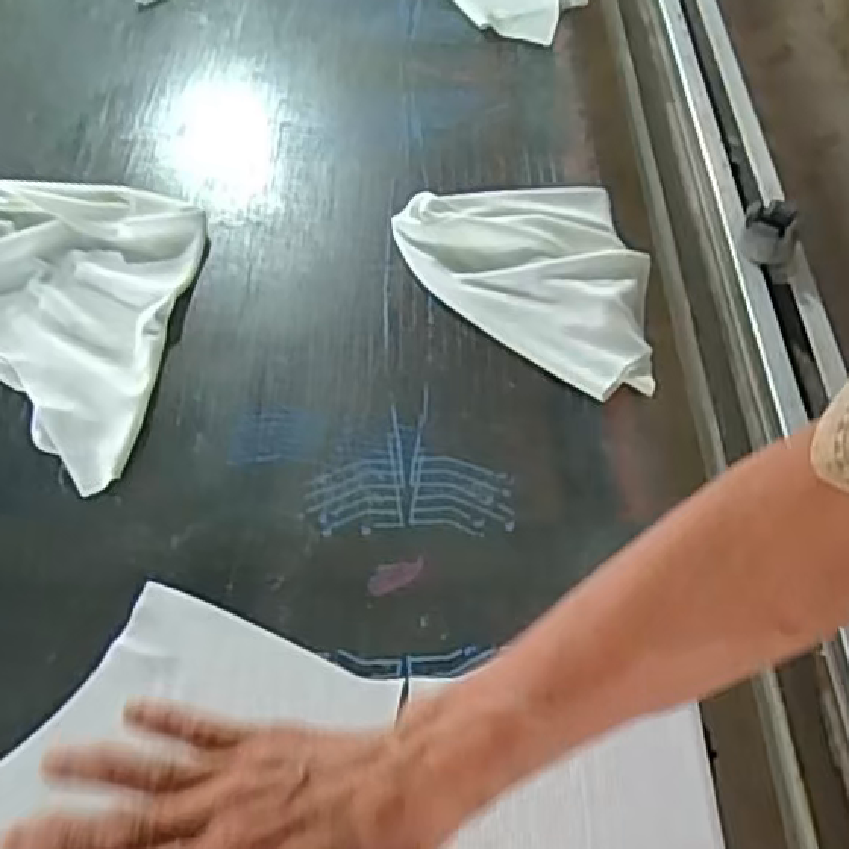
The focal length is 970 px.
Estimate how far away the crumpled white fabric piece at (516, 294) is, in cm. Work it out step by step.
Endpoints: (401, 256), (650, 258)
Real size ~ 17.4 cm
Apparent size = sqrt((650 - 401)**2 + (258 - 256)**2) = 249 px
Depth = focal length * real size / apparent size = 970 * 17.4 / 249 = 67.8 cm
